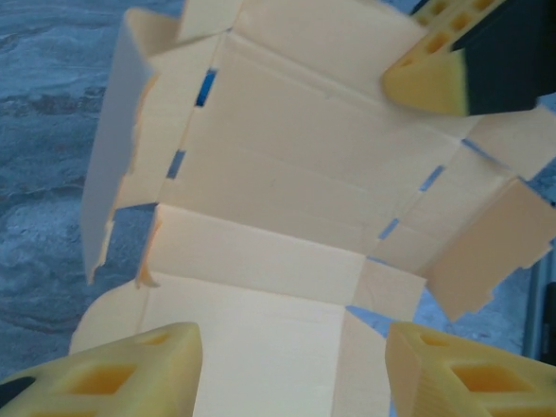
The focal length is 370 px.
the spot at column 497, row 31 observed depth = 14.1cm.
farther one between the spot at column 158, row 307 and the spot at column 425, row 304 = The spot at column 425, row 304.
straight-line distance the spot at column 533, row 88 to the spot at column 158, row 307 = 21.7cm.
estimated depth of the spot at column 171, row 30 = 14.1cm.
